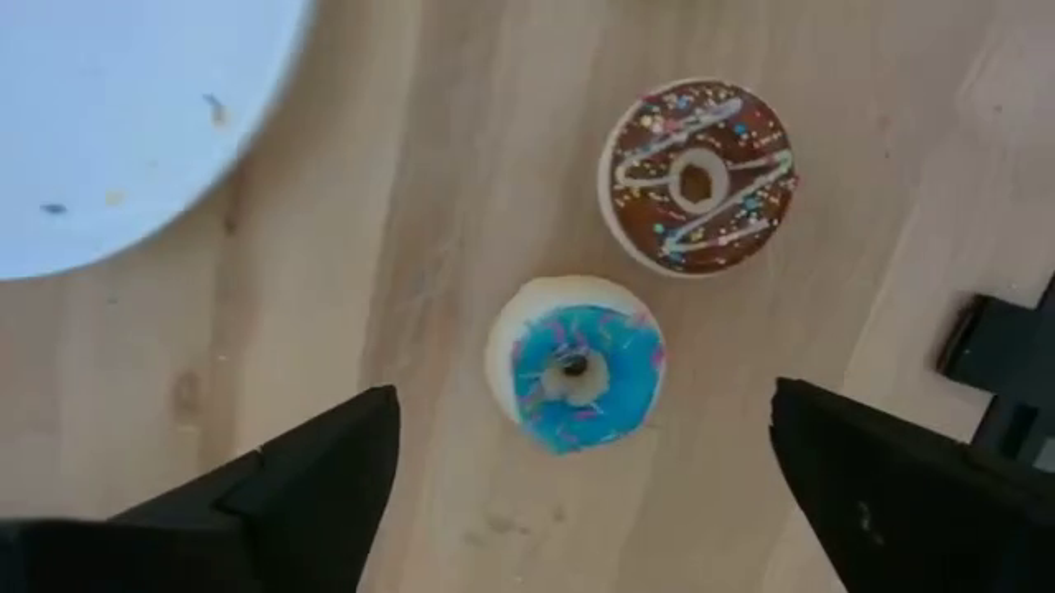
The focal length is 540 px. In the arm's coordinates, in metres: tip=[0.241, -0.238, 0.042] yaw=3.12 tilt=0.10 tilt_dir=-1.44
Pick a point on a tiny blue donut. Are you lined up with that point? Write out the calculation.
Tiny blue donut: pixel (574, 363)
Spot straight below the gripper: (573, 348)
Offset right in the image ≈ 0.000 m
Offset up in the image ≈ -0.005 m
Image right, in the arm's axes = (cos(yaw), sin(yaw)) = (cos(3.12), sin(3.12)) = (-1.000, 0.022)
Image up, in the arm's axes = (-sin(yaw), cos(yaw)) = (-0.022, -1.000)
Move = offset right × image right + offset up × image up = 0.000 × (-1.000, 0.022) + (-0.005) × (-0.022, -1.000) = (0.000, 0.005) m
Target = tip + move = (0.241, -0.238) + (0.000, 0.005) = (0.241, -0.233) m
Distance to move = √(0.000² + 0.005²) = 0.005 m
Lined up (within 0.02 m)? 0.005 < 0.02, so yes
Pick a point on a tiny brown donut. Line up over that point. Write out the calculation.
Tiny brown donut: pixel (698, 175)
Spot straight below the gripper: (573, 348)
Offset right in the image ≈ 0.030 m
Offset up in the image ≈ 0.043 m
Image right, in the arm's axes = (cos(yaw), sin(yaw)) = (cos(3.12), sin(3.12)) = (-1.000, 0.022)
Image up, in the arm's axes = (-sin(yaw), cos(yaw)) = (-0.022, -1.000)
Move = offset right × image right + offset up × image up = 0.030 × (-1.000, 0.022) + 0.043 × (-0.022, -1.000) = (-0.031, -0.042) m
Target = tip + move = (0.241, -0.238) + (-0.031, -0.042) = (0.210, -0.280) m
Distance to move = √((-0.031)² + (-0.042)²) = 0.052 m
Lined up before the move (within 0.02 m)? 0.052 ≥ 0.02, so no
